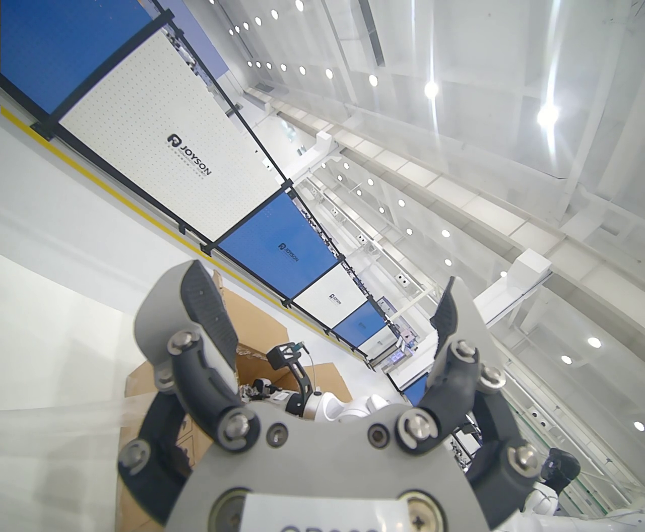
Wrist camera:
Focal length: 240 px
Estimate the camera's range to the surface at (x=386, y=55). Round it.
7.4m.
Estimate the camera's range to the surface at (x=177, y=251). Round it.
2.1m.
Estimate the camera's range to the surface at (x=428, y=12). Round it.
5.8m.
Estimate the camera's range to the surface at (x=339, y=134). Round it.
10.4m.
